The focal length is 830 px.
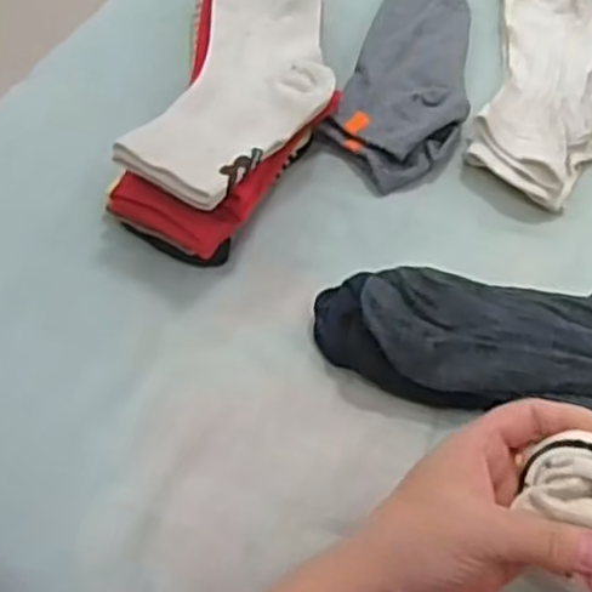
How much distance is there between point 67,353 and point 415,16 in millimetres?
355

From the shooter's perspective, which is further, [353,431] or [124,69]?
[124,69]

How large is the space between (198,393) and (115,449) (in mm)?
50

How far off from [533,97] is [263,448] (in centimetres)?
31.4

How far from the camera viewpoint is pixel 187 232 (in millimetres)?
492

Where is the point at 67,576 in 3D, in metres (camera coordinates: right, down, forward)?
(-0.108, 0.132, 0.415)

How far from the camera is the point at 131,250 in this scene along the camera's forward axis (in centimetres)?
52.3

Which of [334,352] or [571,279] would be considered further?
[571,279]

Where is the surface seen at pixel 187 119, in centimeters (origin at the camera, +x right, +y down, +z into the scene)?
(-6.6, -10.8, 50.1)

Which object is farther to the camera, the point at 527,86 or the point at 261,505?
the point at 527,86

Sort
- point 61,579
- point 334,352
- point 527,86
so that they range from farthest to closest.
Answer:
1. point 527,86
2. point 334,352
3. point 61,579

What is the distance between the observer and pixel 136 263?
516 millimetres

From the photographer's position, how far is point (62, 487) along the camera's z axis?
1.419 ft

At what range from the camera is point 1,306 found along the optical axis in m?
0.498

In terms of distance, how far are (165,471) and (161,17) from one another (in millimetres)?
352

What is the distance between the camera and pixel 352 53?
2.004ft

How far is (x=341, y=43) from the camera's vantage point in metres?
0.617

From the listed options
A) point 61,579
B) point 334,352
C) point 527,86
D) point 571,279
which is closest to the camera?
point 61,579

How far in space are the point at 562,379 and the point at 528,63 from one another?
266 mm

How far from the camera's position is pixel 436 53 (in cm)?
59.5

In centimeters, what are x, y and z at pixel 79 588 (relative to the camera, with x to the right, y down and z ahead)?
(-10.1, 13.7, 41.3)

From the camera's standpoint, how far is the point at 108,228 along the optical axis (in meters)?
0.531

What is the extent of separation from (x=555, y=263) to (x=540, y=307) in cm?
7.0
